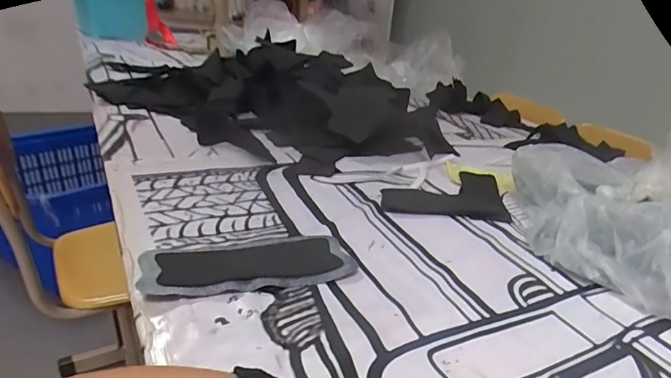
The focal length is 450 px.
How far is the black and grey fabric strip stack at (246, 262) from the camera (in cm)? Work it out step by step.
Opposite edges: (135, 284), (357, 263)
Real size ≈ 26.6 cm
Size in pixels = √((357 − 135)² + (284 − 263)²) = 223 px
Distance from the camera = focal length × real size ÷ size in pixels = 450 × 26.6 ÷ 223 = 53.7 cm
